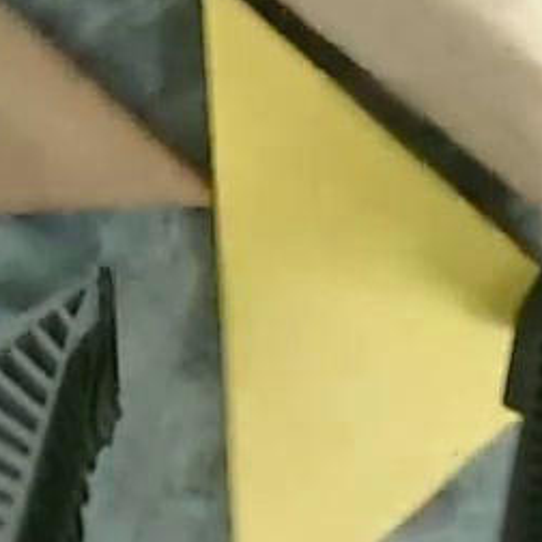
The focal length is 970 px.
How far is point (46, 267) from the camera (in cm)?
12.5
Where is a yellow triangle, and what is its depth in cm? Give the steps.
Location: (373, 293)
Endpoints: (223, 315), (521, 298)
Size in pixels = sqrt((521 - 223)^2 + (315 - 298)^2) = 298 px
Real size: about 3.8 cm
Depth = focal length * real size / size in pixels = 970 * 3.8 / 298 = 12.4 cm
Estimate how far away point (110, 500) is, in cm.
13.8
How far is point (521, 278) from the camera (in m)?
0.121
